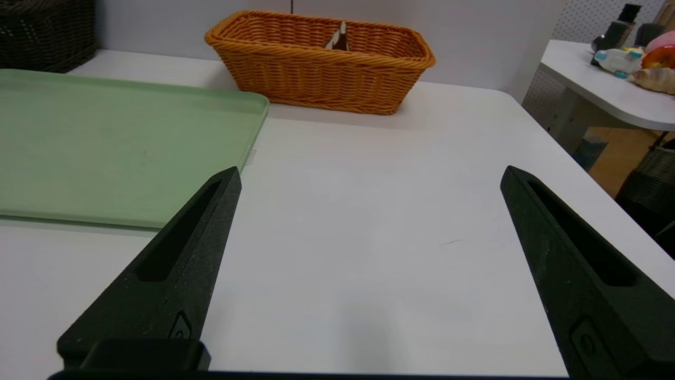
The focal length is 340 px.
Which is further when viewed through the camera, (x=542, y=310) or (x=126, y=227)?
(x=126, y=227)

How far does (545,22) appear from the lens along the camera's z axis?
560 mm

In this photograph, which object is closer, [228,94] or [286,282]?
[286,282]

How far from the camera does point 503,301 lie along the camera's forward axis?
249mm

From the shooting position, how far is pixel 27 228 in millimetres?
260

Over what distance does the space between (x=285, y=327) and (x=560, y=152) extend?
0.424 m

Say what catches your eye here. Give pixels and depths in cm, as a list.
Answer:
- orange basket (321, 79): 44.3 cm

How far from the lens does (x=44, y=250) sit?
245mm

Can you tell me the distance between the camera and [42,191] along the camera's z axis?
0.958 feet

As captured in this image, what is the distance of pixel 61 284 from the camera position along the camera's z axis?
226 millimetres

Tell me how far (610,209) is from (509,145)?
138 millimetres

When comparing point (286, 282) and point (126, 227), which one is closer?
point (286, 282)

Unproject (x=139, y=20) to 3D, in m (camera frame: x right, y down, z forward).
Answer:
(-0.341, -0.291, 0.575)

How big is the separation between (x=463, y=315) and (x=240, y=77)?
0.392 metres

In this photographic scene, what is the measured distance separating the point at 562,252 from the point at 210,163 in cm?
32.8

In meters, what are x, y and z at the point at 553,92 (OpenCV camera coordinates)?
(0.631, -0.296, 1.003)

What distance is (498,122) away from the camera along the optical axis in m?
0.508

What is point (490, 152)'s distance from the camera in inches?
16.89
